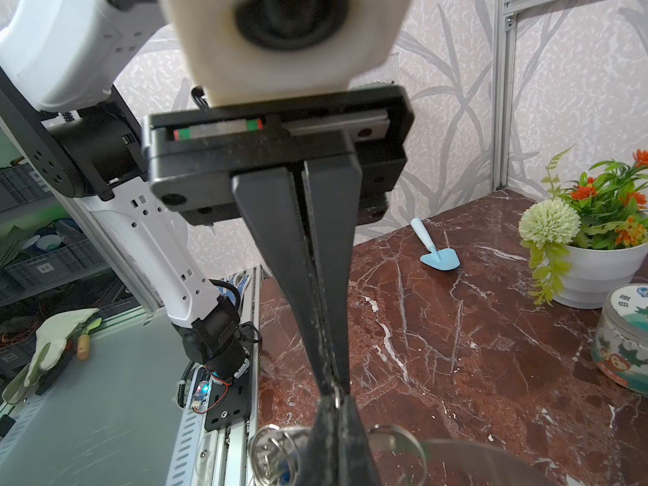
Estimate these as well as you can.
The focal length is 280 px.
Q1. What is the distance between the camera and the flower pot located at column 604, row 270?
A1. Approximately 36.1 centimeters.

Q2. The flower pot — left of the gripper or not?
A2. No.

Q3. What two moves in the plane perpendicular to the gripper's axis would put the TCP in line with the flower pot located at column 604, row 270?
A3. Right 35.4 centimeters and down 9.8 centimeters.

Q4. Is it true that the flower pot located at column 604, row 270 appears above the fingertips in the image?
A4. Yes.

